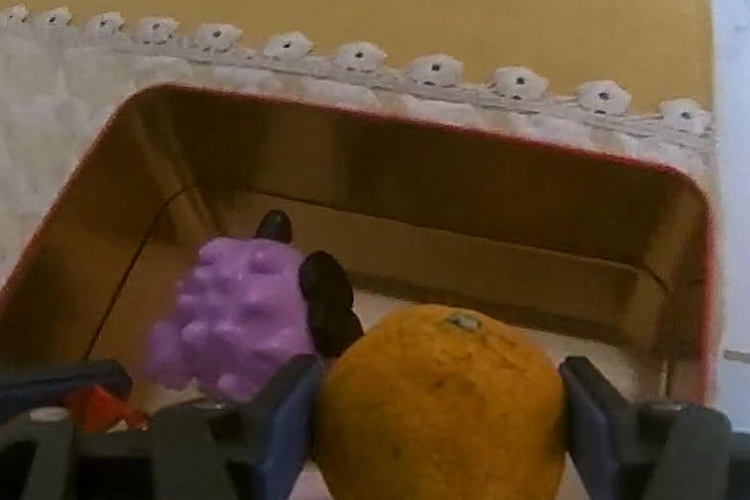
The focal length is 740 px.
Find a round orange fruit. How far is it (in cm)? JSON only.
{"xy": [439, 420], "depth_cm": 10.7}
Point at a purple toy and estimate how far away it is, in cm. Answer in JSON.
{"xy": [236, 326], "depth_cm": 18.3}
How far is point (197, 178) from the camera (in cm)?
25.2
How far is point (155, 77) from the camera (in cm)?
31.6
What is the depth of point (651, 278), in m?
0.224
